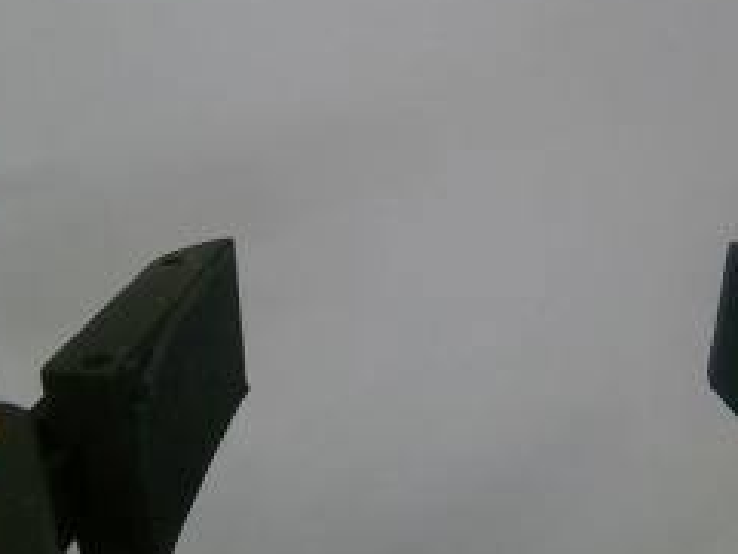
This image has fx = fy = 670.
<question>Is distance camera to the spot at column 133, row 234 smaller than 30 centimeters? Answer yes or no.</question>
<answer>yes</answer>
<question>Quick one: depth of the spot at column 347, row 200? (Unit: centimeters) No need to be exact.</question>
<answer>25</answer>
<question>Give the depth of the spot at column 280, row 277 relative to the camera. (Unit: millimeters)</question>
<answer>230</answer>
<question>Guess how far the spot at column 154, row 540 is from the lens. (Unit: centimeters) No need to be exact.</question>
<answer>7</answer>
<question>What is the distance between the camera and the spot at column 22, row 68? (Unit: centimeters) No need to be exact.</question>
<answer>23</answer>
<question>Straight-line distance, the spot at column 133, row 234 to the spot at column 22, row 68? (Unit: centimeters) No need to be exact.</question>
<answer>7</answer>
